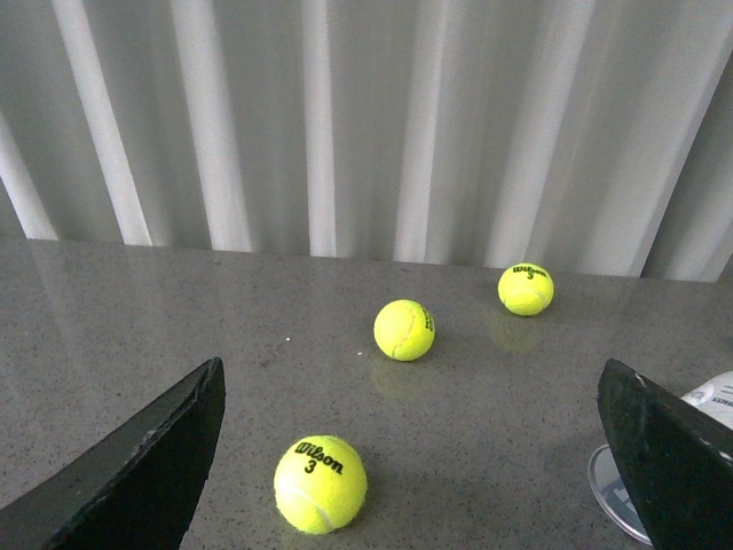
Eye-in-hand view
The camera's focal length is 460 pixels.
Query: What is the distance between the camera and pixel (715, 366) in centimetres?
Result: In camera coordinates, pixel (715, 366) has a depth of 53.9cm.
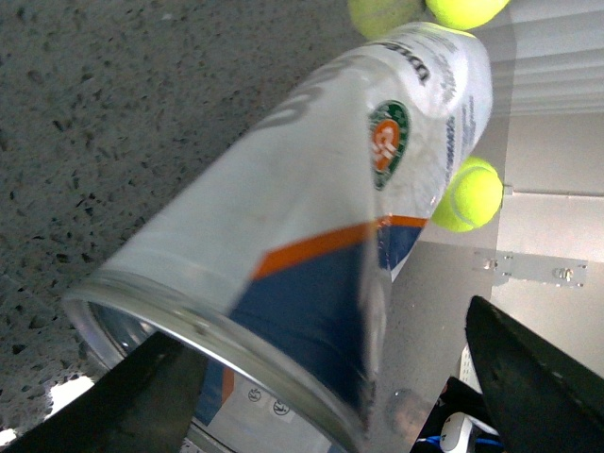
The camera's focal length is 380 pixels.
Query: What is the distance between the camera and pixel (246, 64) in centimetres?
Result: In camera coordinates, pixel (246, 64) has a depth of 14.3cm.
